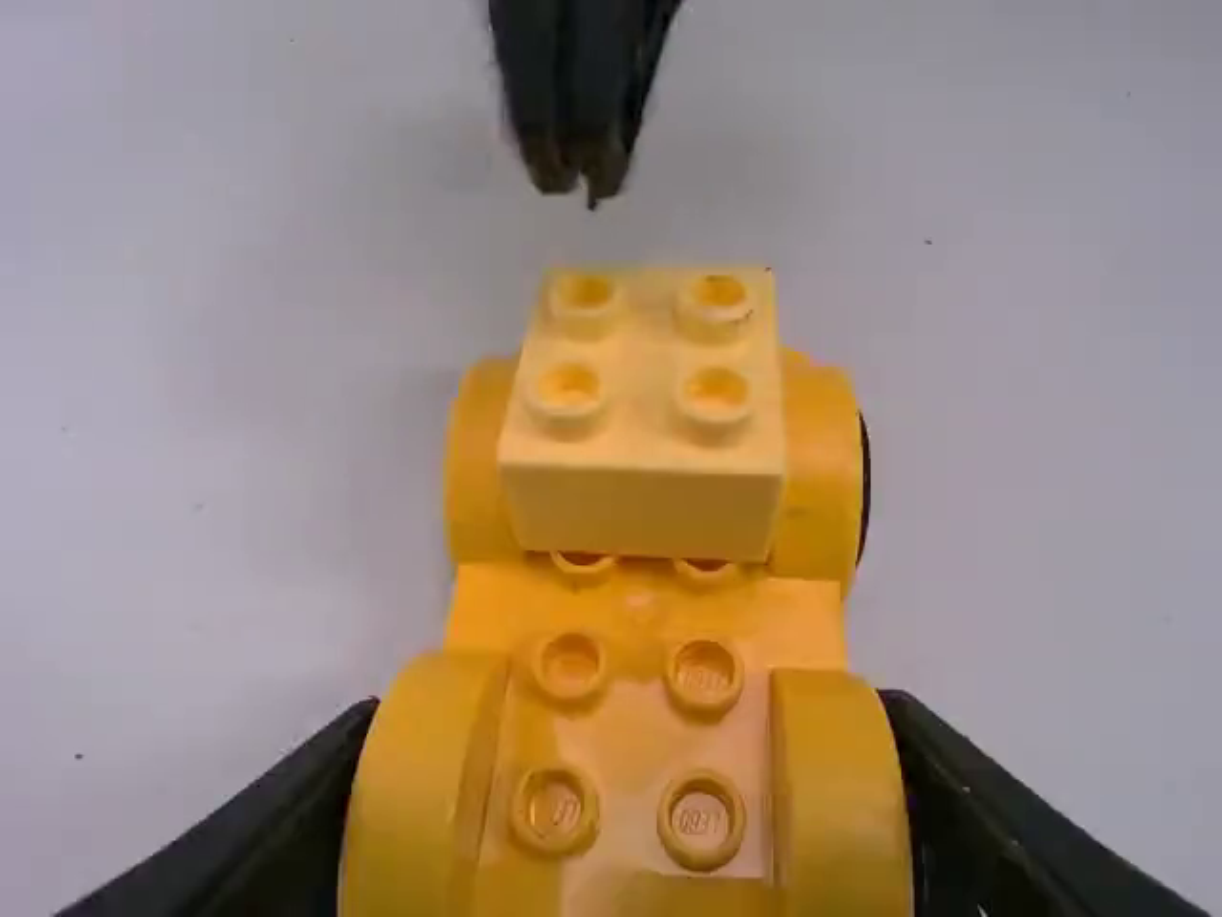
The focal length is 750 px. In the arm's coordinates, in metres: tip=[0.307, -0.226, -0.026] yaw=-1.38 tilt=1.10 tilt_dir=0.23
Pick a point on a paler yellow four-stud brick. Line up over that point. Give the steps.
Paler yellow four-stud brick: pixel (644, 449)
Going straight down, the gripper lands at: (631, 736)
Gap right in the picture ≈ 0.004 m
Gap up in the picture ≈ 0.023 m
Picture right, in the arm's axes = (cos(yaw), sin(yaw)) = (cos(-1.38), sin(-1.38)) = (0.190, -0.982)
Picture up, in the arm's axes = (-sin(yaw), cos(yaw)) = (0.982, 0.190)
Move = gap right * picture right + gap up * picture up = 0.004 * (0.190, -0.982) + 0.023 * (0.982, 0.190) = (0.023, 0.000) m
Goal = tip + move = (0.307, -0.226) + (0.023, 0.000) = (0.330, -0.226) m
Distance to move = sqrt(0.023^2 + 0.000^2) = 0.023 m
Lined up already (within 0.02 m)? 0.023 >= 0.02, so no
